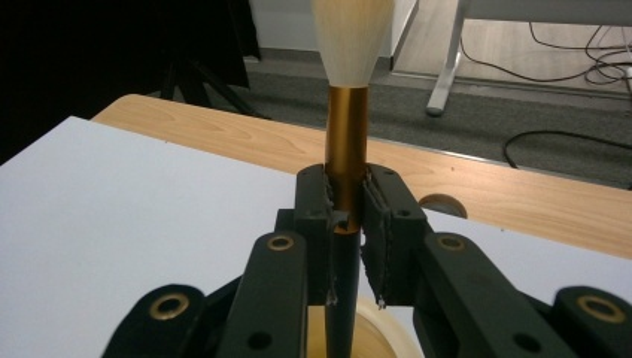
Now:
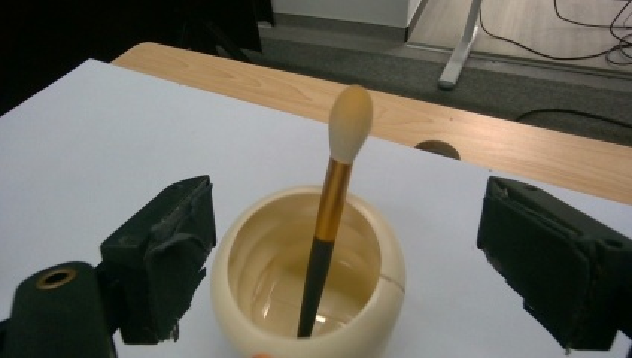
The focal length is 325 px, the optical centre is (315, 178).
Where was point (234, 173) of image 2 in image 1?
[227, 245]
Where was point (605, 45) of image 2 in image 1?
[583, 66]
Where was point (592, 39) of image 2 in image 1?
[569, 61]
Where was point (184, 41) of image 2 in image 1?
[170, 80]
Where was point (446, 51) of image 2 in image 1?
[431, 78]
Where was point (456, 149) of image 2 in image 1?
[462, 204]
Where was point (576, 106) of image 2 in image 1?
[563, 127]
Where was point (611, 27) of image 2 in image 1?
[587, 49]
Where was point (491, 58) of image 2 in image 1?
[475, 83]
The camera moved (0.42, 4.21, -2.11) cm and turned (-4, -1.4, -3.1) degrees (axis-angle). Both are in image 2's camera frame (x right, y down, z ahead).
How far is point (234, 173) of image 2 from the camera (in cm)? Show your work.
Match in image 1: (227, 245)
Lens distortion: small
With the camera's turn undone = (227, 245) rotated by (4, 1.4, 3.1) degrees = (234, 217)
Disparity in y = 217 − 173 = 44 px
Pixels from centre = 217 − 178 = 39 px
Depth = (focal length × move down − pixels from centre × move ahead) ÷ disparity = (325 × 4.21 − 39 × (-2.11)) ÷ 44 = (1368.25 − (-82.29)) ÷ 44 = 1450.54 ÷ 44 = 33.0 cm
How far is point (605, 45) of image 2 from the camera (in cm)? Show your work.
Match in image 1: (583, 66)
Lens distortion: small
With the camera's turn undone = (583, 66) rotated by (4, 1.4, 3.1) degrees = (610, 53)
Disparity in y = 53 − 45 = 8 px, too small to triangulate
Estimated depth ≈ 138.6 cm
